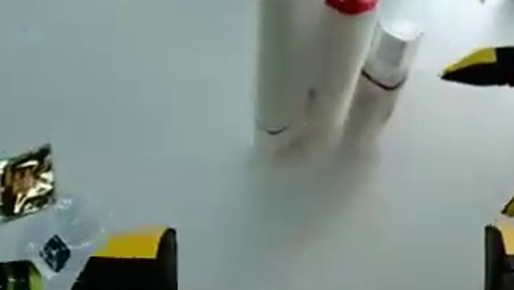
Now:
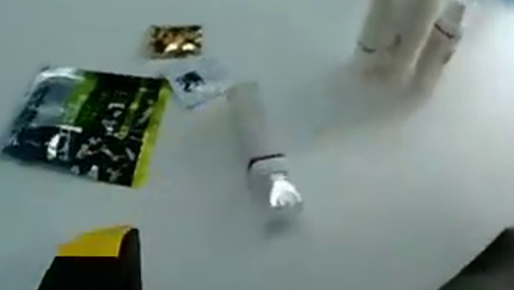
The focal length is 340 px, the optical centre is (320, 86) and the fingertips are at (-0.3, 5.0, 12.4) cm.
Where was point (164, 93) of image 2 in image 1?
[34, 281]
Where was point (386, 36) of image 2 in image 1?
[294, 96]
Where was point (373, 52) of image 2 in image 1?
[281, 131]
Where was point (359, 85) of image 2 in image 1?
[274, 173]
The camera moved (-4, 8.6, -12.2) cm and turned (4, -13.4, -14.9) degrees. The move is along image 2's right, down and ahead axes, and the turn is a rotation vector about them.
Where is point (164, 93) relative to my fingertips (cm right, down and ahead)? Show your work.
Match in image 1: (34, 281)
Lens distortion: too large to triangulate
Depth by eye: about 29.6 cm
Right of the camera: about -14.7 cm
Down from the camera: about 0.7 cm
Offset = (right, down, depth) - fingertips = (-14.7, 0.7, 29.6) - (-0.3, 5.0, 12.4) = (-14.4, -4.3, 17.2) cm
Would the fingertips close on that exact spot? no
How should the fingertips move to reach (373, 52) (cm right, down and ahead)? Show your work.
Match in image 1: (281, 131)
Lens distortion: small
Without the rotation = (281, 131) rotated by (-4, 13.4, 14.9) degrees = (347, 154)
Shift in y = 154 - 52 = 102 px
Pixels from centre = 154 - 86 = 68 px
Depth = (focal length * move down - pixels from centre * move ahead) / shift = (340 * 8.6 - 68 * (-12.2)) / 102 = (2924 - (-829.6)) / 102 = 3753.6 / 102 = 36.8 cm
Right of the camera: about 5.9 cm
Down from the camera: about -3.7 cm
Offset = (right, down, depth) - fingertips = (5.9, -3.7, 36.8) - (-0.3, 5.0, 12.4) = (6.2, -8.7, 24.4) cm
Would the fingertips close on that exact spot? no
